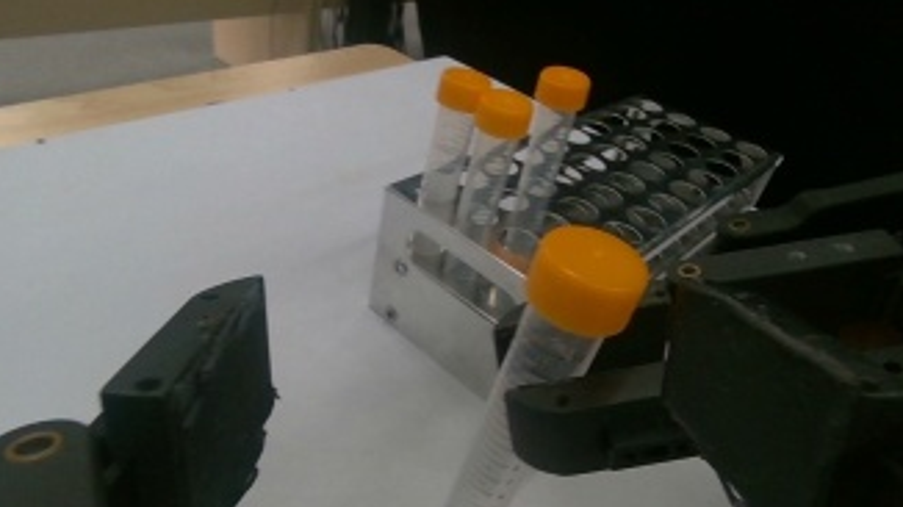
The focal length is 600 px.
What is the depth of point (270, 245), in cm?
34.4
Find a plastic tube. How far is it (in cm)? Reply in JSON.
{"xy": [563, 84], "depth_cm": 24.7}
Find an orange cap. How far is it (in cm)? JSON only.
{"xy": [588, 270], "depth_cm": 10.8}
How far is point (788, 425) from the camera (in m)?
0.068
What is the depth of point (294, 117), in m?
0.470
